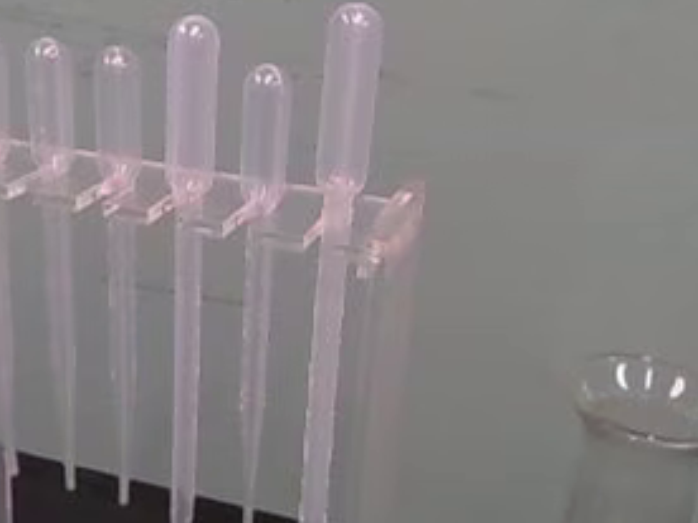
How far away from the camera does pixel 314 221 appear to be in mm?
290

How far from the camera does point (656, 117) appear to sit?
0.601 meters

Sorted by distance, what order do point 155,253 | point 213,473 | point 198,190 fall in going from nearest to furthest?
point 198,190, point 155,253, point 213,473

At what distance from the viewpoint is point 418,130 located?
0.641 metres

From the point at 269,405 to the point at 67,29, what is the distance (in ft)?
0.972

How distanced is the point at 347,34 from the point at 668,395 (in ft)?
0.426

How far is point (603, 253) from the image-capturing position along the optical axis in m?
0.637

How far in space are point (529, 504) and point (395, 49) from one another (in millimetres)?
330

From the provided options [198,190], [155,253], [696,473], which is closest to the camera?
[696,473]

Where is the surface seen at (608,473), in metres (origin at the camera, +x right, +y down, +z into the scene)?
(0.067, 0.055, 0.265)

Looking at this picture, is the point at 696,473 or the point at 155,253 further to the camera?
the point at 155,253

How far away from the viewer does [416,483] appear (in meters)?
0.733

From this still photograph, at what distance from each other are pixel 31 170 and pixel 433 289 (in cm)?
40.6

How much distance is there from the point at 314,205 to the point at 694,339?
1.378 feet

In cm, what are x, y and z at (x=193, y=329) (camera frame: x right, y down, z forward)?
(-4.9, 2.2, 31.3)

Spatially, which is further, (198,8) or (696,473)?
(198,8)

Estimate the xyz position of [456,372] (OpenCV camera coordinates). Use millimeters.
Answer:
(72, 76, 693)

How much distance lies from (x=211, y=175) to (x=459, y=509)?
19.34 inches

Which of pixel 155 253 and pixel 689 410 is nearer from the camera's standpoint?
pixel 689 410

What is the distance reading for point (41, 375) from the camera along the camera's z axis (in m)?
0.790

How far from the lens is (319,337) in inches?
11.61

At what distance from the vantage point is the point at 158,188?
299 mm

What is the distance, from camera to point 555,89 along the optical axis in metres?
0.610
